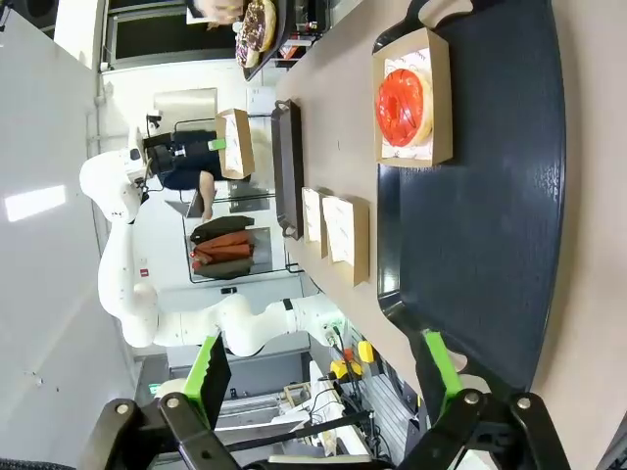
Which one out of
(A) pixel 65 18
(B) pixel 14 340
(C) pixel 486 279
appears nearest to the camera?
(C) pixel 486 279

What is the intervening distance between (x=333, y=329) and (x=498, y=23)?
40.14 inches

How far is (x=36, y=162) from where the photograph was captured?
2.126m

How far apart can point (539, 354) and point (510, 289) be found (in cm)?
6.8

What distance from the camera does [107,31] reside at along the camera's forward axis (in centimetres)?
317.4

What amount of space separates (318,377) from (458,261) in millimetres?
1153

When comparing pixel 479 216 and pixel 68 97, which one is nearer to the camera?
pixel 479 216

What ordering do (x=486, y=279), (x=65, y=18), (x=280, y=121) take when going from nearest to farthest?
(x=486, y=279) < (x=280, y=121) < (x=65, y=18)

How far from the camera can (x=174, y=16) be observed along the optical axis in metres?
3.443

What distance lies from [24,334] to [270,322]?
6.665 ft

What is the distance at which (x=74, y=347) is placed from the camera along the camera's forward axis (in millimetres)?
2594

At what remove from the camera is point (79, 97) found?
2.896 metres

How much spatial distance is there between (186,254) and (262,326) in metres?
3.472

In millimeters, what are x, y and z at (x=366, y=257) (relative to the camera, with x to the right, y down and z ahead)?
(89, 24, 595)

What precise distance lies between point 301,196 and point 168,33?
3892 millimetres

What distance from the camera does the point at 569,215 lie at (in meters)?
0.221

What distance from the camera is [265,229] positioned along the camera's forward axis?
451.6 centimetres

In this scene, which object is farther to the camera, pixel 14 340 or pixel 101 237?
pixel 101 237

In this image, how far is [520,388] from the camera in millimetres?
275

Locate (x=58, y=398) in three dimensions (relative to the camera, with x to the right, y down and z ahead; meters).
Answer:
(-2.020, 1.225, 2.090)

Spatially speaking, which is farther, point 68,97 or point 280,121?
point 68,97

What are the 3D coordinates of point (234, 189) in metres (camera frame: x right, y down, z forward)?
(-0.980, -0.659, 4.276)

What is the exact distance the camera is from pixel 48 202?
234.9cm
